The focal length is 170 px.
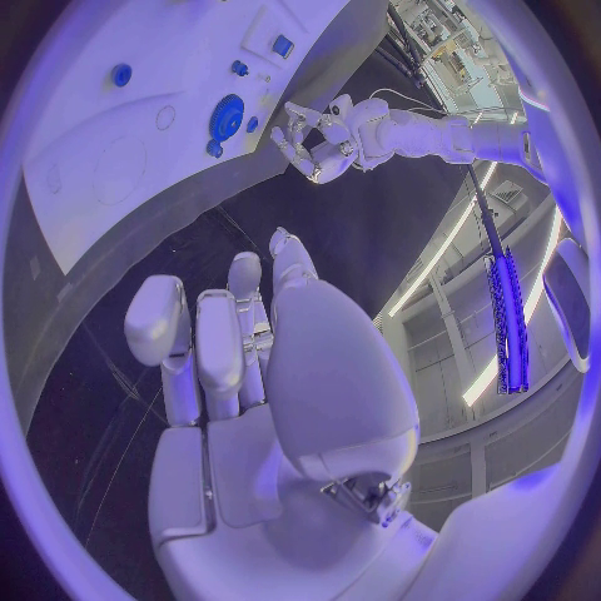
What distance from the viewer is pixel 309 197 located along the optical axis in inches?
40.21

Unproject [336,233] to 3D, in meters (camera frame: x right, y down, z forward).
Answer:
(0.297, -0.380, 1.148)

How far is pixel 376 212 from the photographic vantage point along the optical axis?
1050 mm

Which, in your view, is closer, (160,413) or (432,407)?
(160,413)

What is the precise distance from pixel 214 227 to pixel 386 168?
112.7cm

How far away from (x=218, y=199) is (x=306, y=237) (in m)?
0.851

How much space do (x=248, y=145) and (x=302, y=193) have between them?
2.565 feet

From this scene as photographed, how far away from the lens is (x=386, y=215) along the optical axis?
3.479ft

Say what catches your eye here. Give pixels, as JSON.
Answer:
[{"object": "board", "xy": [100, 187]}]

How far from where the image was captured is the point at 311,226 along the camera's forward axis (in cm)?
112.3

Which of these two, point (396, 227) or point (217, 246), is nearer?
point (217, 246)

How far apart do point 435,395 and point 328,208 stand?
279.1cm

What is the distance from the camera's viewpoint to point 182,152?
0.158 metres

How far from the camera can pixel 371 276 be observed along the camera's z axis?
1317 mm

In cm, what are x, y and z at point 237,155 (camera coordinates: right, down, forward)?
(-11.7, -23.8, 28.8)

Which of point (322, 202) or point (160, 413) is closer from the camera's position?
point (160, 413)

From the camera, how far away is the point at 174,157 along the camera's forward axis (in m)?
0.152

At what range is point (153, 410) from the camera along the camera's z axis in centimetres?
46.3
